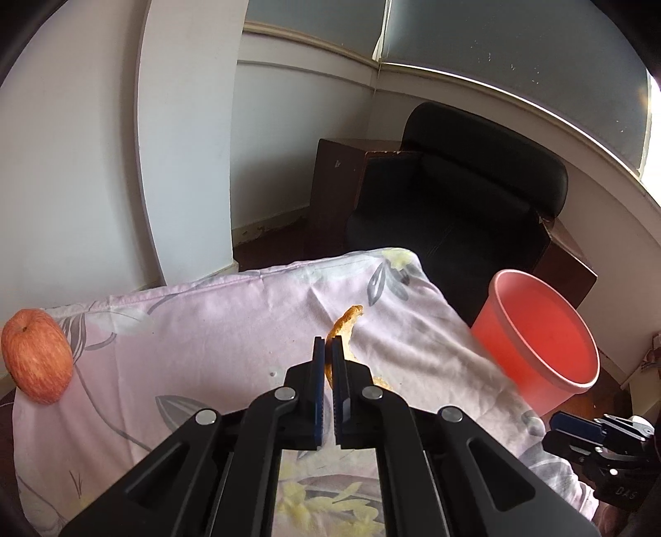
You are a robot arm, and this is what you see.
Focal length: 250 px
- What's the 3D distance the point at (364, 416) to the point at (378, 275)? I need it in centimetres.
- 23.0 centimetres
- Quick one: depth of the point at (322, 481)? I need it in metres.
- 0.131 metres
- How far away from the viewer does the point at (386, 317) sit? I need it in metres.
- 0.256 metres
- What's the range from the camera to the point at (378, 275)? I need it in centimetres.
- 29.3 centimetres
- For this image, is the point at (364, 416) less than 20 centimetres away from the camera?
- Yes
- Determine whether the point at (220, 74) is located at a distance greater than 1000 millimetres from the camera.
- No
